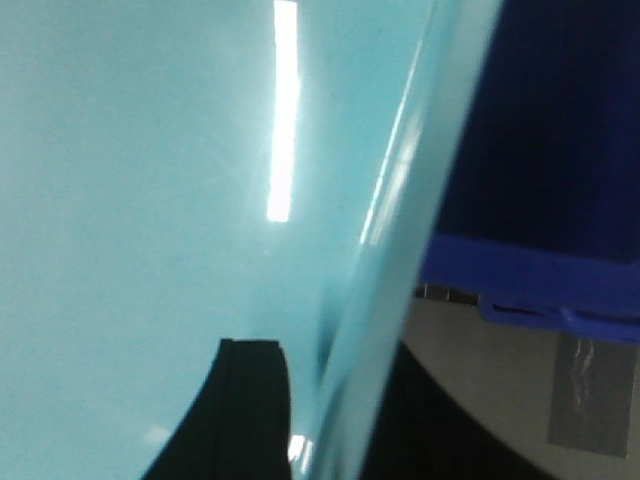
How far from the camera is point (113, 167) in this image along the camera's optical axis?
170 mm

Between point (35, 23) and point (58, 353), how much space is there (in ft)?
0.35

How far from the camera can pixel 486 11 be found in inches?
3.97

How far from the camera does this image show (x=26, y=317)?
6.94 inches

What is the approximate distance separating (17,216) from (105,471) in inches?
3.31

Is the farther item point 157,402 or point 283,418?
point 157,402

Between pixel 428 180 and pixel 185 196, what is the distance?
0.291ft

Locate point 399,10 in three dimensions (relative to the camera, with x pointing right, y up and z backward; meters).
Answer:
(0.023, 0.068, -0.164)

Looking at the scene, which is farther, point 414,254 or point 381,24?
point 381,24

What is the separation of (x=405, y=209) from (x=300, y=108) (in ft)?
0.24

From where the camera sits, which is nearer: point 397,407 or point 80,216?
point 397,407

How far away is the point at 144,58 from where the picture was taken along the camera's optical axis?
0.17 meters

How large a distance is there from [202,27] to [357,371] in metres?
0.12

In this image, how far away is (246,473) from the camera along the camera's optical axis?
2.78 inches

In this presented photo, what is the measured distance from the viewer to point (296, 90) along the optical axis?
16.2cm

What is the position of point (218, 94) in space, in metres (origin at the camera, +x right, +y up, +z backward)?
(-0.030, 0.043, -0.164)

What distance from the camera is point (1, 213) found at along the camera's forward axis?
18.0 cm

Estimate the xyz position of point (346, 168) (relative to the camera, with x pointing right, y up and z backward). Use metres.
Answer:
(0.008, 0.021, -0.160)

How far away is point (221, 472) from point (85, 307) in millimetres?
118

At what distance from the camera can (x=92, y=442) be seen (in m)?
0.17

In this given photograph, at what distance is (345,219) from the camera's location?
158 millimetres
